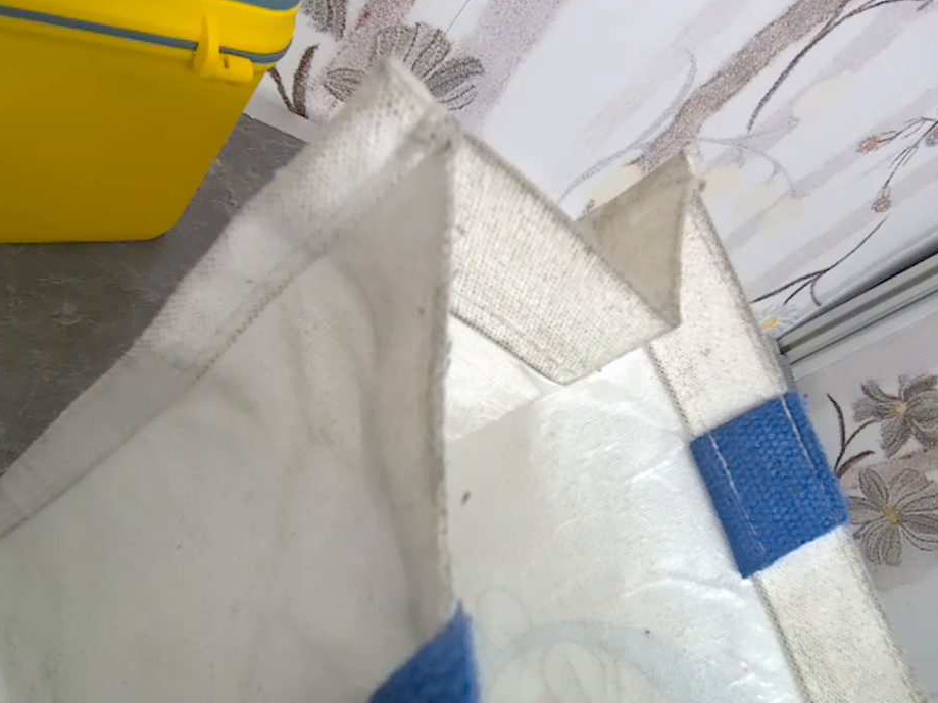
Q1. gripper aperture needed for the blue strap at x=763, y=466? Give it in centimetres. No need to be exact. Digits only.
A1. 3

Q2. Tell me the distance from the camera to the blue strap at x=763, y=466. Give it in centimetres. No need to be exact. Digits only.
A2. 20

